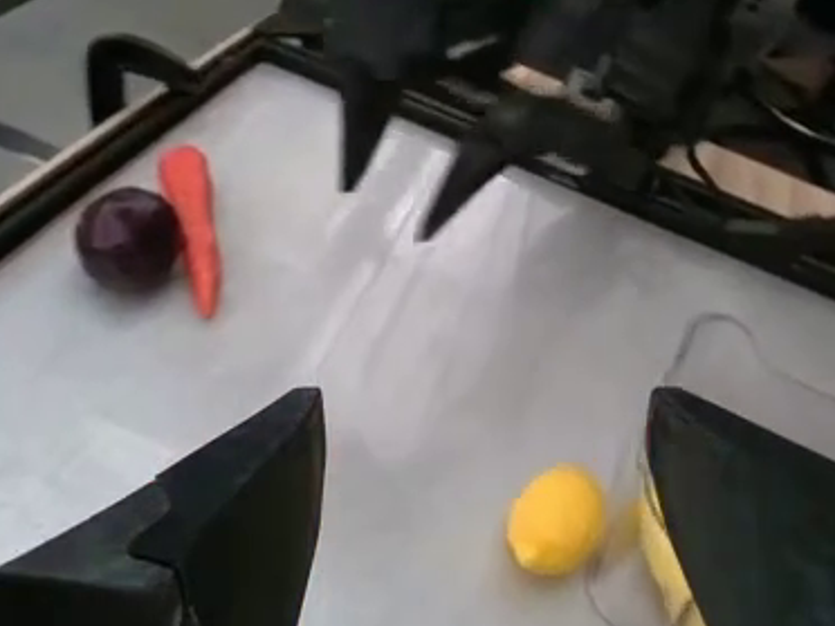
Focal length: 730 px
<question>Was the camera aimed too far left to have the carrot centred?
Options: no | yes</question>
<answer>no</answer>
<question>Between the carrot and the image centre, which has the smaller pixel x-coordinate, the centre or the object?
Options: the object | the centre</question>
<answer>the object</answer>
